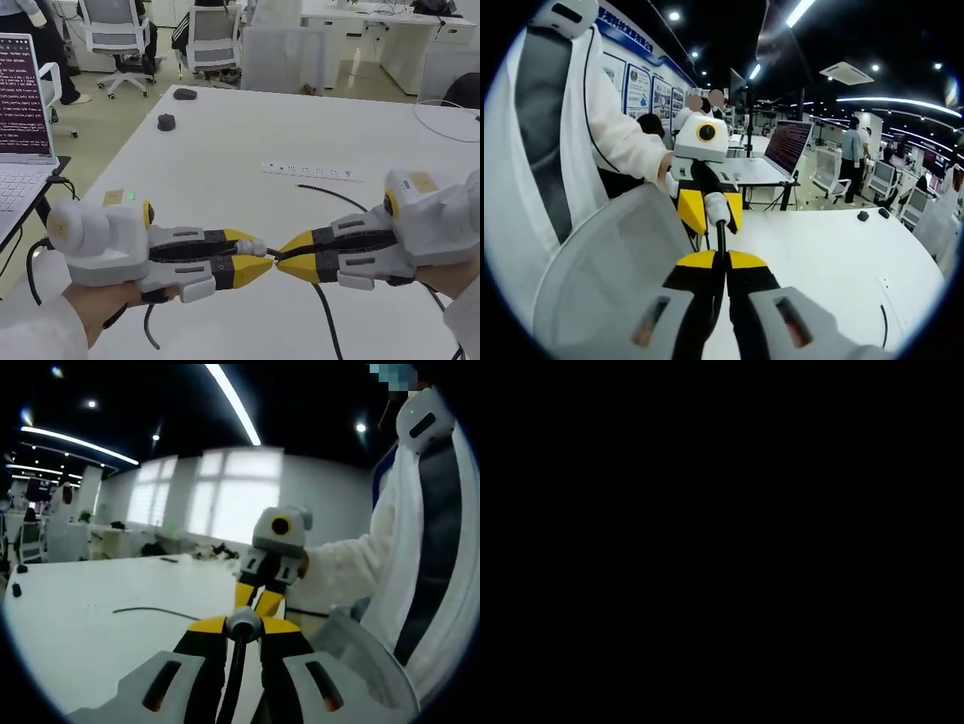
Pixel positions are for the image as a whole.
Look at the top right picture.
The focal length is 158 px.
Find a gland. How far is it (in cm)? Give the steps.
Pixel: (715, 208)
Endpoints: (705, 210), (727, 208)
Size in pixels = √((727 - 705)² + (210 - 208)²) = 22 px
Actual size ≈ 2.0 cm
Depth = focal length × actual size / size in pixels = 158 × 2.0 / 22 = 14.4 cm
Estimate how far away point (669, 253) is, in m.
0.315
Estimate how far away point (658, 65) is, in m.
2.091
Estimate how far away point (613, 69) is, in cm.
113.7
